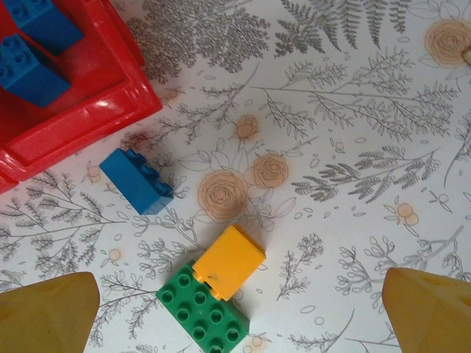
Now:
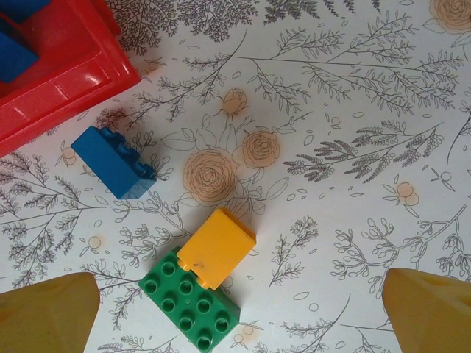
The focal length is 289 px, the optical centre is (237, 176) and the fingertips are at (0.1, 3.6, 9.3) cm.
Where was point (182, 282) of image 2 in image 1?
[197, 293]
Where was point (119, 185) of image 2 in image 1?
[140, 201]
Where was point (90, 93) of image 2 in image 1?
[117, 119]
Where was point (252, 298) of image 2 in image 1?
[261, 310]
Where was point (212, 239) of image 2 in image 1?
[225, 253]
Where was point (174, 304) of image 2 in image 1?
[188, 314]
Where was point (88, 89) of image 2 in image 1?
[116, 115]
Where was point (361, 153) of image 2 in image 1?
[363, 175]
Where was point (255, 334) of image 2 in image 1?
[263, 345]
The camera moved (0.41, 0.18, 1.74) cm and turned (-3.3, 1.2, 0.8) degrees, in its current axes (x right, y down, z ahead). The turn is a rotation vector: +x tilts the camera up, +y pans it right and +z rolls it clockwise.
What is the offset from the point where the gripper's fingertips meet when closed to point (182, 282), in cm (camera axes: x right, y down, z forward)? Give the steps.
Same point in image 1: (197, 293)
Lens distortion: small
With the camera's turn undone = (197, 293) rotated by (3.3, -1.2, -0.8) degrees = (193, 275)
Disparity in x = 193 - 182 = 11 px
Pixels from centre = 193 - 237 = -44 px
Depth = (focal length · move right - pixels from centre · move ahead) / disparity = (289 · 0.41 - (-44) · 1.74) / 11 = (118.49 - (-76.56)) / 11 = 195.05 / 11 = 17.7 cm
Right of the camera = (x - centre x) · depth / focal length = (182 - 237) · 17.7 / 289 = -3.4 cm
Down from the camera = (y - centre y) · depth / focal length = (282 - 176) · 17.7 / 289 = 6.5 cm
Offset = (right, down, depth) - fingertips = (-3.4, 6.5, 17.7) - (0.1, 3.6, 9.3) = (-3.5, 2.9, 8.4) cm
Is that point where the fingertips would close? no
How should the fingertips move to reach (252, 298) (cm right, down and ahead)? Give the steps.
Same point in image 1: (261, 310)
Lens distortion: small
With the camera's turn undone = (261, 310) rotated by (3.3, -1.2, -0.8) degrees = (256, 290)
Disparity in y = 290 - 298 = -8 px, too small to triangulate
Depth ≈ 19.9 cm
Right of the camera = (x - centre x) · depth / focal length = (252 - 237) · 19.9 / 289 = 1.0 cm
Down from the camera = (y - centre y) · depth / focal length = (298 - 176) · 19.9 / 289 = 8.4 cm
Offset = (right, down, depth) - fingertips = (1.0, 8.4, 19.9) - (0.1, 3.6, 9.3) = (0.9, 4.8, 10.6) cm
Is that point where the fingertips would close? no
